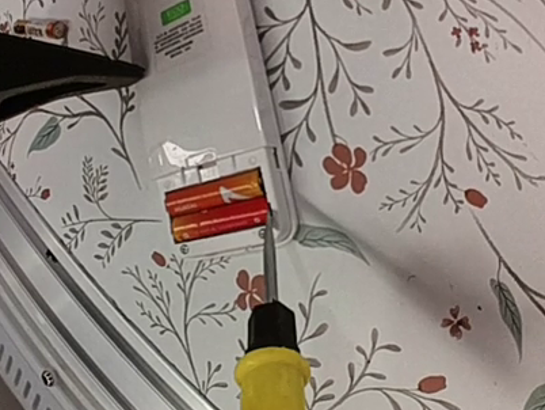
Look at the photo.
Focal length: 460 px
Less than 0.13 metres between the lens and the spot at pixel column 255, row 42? No
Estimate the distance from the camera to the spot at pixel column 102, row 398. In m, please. In camera coordinates, the spot at pixel column 102, row 398 has a depth of 0.228 metres.
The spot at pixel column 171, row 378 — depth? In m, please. The distance between the lens and the spot at pixel column 171, row 378 is 0.207 metres.
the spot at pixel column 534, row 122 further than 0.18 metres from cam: No
